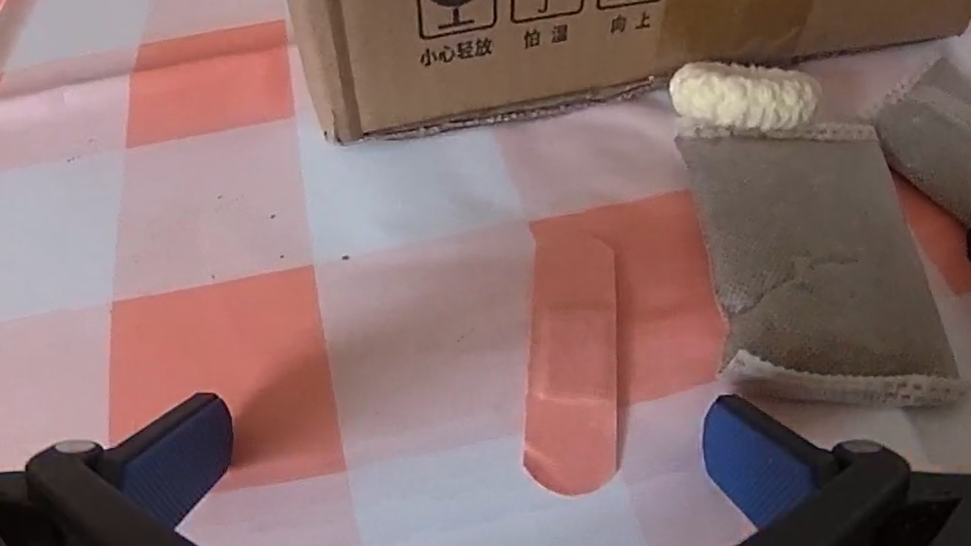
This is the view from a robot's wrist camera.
Is it the plaster strip or the checked cloth that's closer to the camera?
Answer:
It's the plaster strip.
What does the plaster strip measure across? Roughly is fine.
Answer:
That'd be about 20 mm.
